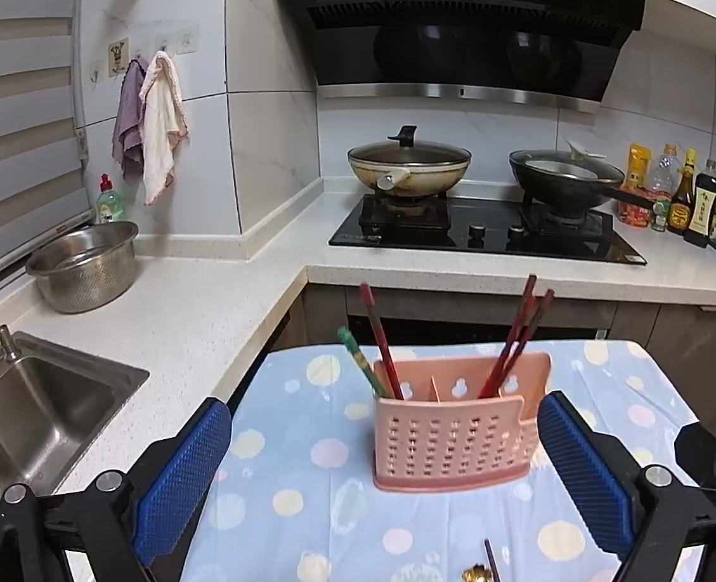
distance from the pink basket @ (453, 431) to the counter @ (177, 316) ... 495 mm.
distance from camera to the counter @ (177, 316) ... 622 mm.
the blue dotted cloth @ (317, 507) or the spot at pixel (437, 21) farther away ... The spot at pixel (437, 21).
depth to the pink basket @ (453, 431) ... 343 mm.
estimated depth of the spot at pixel (214, 237) ... 807 mm.
the spot at pixel (410, 171) camera distance ... 845 mm.
direct distance the blue dotted cloth @ (317, 507)–the spot at pixel (410, 171) ... 707 mm.
